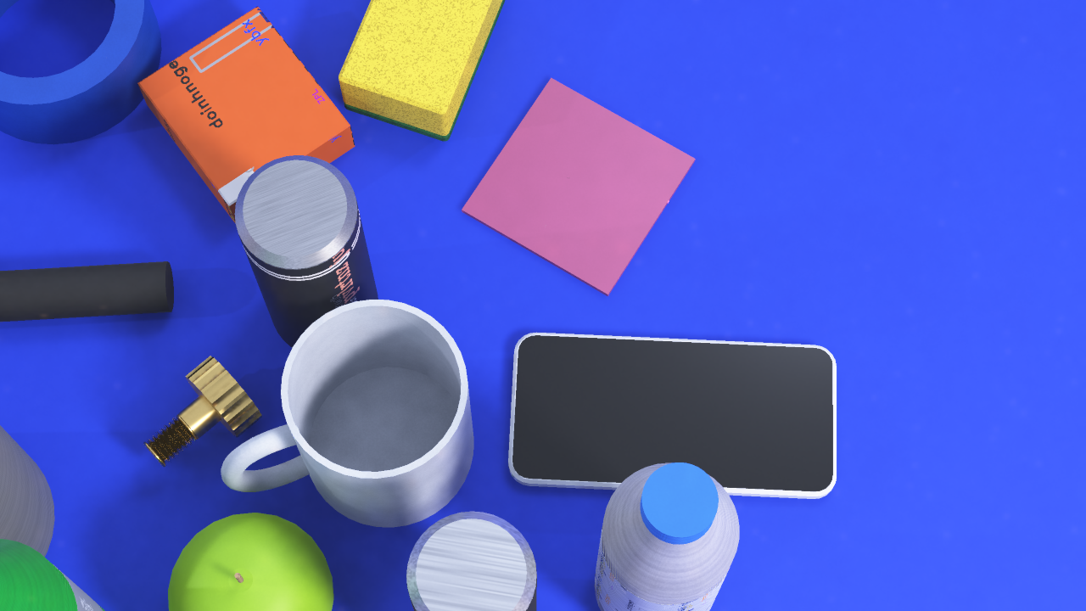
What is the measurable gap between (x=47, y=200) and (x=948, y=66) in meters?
0.466

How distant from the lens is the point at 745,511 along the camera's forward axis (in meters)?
0.950

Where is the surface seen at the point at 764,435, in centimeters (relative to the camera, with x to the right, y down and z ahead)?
(10.6, 6.3, 95.3)

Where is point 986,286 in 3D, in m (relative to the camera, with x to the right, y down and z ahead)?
(0.221, -0.009, 0.987)

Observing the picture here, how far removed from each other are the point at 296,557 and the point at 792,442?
24.4 centimetres

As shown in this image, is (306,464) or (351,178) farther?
(351,178)

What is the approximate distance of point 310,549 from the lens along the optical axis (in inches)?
35.09

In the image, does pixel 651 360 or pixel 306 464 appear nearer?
pixel 306 464

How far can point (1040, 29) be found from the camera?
1.034 meters

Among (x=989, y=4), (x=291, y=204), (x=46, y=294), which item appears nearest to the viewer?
(x=291, y=204)

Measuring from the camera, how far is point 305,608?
0.877 meters

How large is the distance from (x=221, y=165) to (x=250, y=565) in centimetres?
21.4

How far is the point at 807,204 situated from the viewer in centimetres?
100.1

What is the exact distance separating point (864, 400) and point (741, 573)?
0.106 m

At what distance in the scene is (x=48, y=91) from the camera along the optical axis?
3.173 ft

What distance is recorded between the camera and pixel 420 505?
3.017 ft

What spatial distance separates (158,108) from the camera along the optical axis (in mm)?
987
